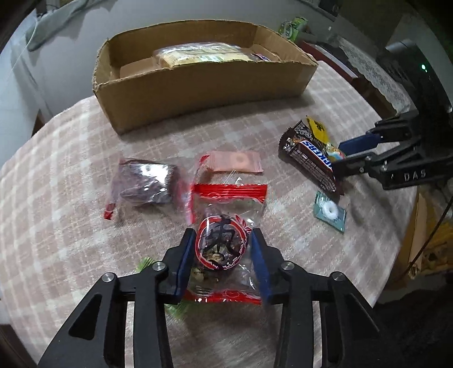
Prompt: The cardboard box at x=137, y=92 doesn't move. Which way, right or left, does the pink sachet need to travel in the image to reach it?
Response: left

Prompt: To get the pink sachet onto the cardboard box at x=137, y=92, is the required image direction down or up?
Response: up

